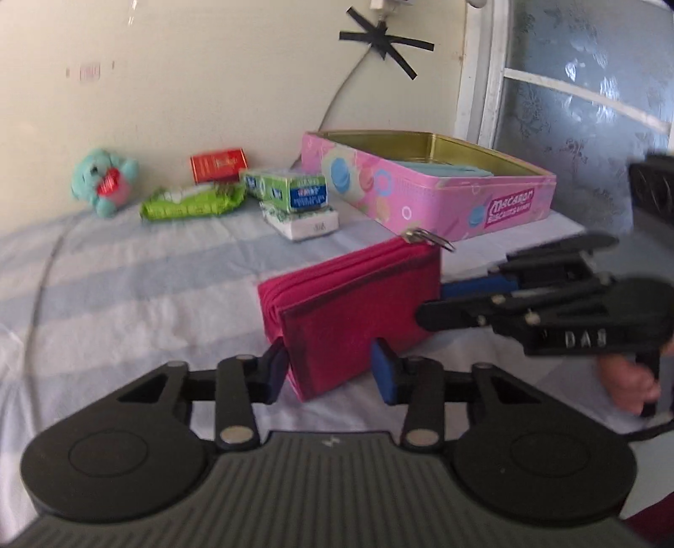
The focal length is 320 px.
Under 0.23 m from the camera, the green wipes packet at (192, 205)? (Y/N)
N.

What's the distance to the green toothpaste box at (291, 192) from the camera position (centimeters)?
26.3 cm.

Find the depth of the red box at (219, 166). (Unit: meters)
0.430 m.

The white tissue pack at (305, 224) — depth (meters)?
0.277 m.

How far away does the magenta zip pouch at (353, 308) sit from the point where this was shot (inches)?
5.2 in.

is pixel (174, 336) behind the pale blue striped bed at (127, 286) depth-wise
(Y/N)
N.

